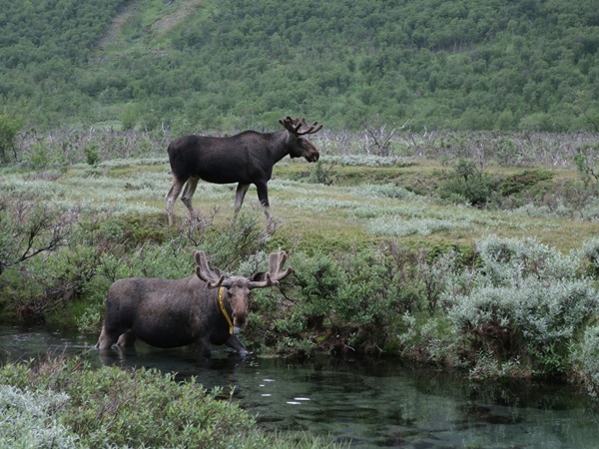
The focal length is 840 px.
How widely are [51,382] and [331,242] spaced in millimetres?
11559

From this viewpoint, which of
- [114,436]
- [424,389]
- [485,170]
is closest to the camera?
[114,436]

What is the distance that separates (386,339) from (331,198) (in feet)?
42.7

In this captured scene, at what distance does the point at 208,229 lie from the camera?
19228mm

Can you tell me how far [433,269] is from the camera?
15678 millimetres

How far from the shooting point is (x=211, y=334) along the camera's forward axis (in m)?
13.7

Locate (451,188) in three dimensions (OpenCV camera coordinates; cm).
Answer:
(601, -144, 3329)

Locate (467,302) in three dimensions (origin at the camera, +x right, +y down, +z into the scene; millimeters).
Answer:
(2764, 1288, 13860)

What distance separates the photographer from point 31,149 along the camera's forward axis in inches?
2217

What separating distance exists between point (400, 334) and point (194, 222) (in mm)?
5686

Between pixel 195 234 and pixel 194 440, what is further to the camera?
pixel 195 234

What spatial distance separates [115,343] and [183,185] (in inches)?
272

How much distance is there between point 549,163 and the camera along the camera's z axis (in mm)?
47976

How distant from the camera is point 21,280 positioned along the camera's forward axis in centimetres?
1770

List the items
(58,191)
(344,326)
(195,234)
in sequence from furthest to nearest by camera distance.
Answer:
(58,191) > (195,234) > (344,326)

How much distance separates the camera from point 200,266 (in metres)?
13.2

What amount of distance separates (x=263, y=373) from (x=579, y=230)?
10.7m

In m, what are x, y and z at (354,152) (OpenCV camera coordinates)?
(3.98, -5.20, 60.55)

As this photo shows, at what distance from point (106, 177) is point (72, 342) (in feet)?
69.3

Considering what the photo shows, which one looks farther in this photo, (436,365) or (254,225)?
(254,225)

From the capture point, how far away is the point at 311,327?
15.7 metres

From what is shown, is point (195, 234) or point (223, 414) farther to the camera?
point (195, 234)

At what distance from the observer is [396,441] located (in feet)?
32.6
